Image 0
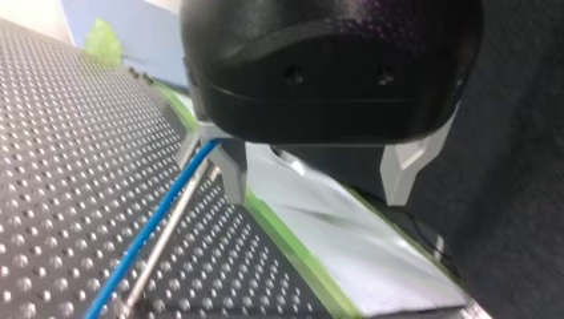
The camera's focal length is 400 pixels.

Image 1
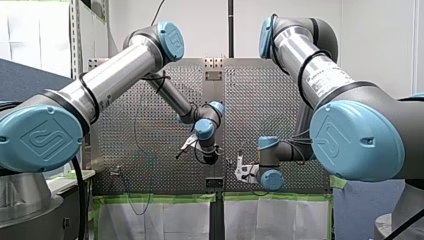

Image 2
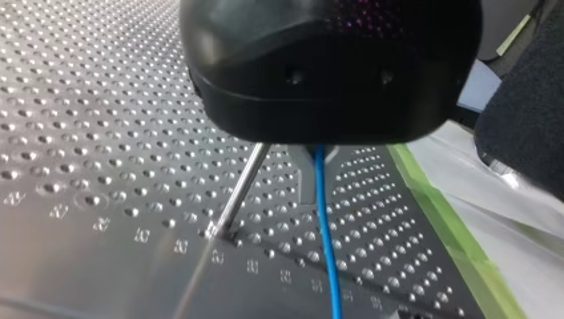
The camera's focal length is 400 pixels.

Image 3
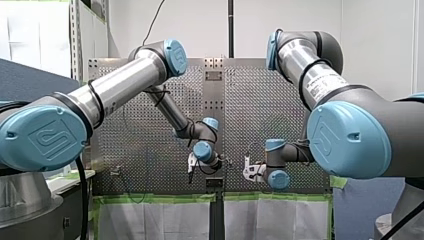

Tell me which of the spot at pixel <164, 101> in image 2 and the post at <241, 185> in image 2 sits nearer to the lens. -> post at <241, 185> in image 2
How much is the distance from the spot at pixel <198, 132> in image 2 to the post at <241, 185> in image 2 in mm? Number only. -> 122
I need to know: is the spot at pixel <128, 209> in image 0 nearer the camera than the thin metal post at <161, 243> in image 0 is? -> No
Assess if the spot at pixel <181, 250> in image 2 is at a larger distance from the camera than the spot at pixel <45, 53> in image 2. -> No
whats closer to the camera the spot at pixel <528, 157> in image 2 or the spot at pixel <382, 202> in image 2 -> spot at pixel <382, 202> in image 2
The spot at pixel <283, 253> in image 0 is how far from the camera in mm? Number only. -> 448
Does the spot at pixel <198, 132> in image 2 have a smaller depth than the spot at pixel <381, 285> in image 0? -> Yes
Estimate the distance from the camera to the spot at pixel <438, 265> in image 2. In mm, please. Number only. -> 314
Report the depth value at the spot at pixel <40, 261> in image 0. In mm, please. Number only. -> 257
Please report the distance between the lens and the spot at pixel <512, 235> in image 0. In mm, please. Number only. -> 700
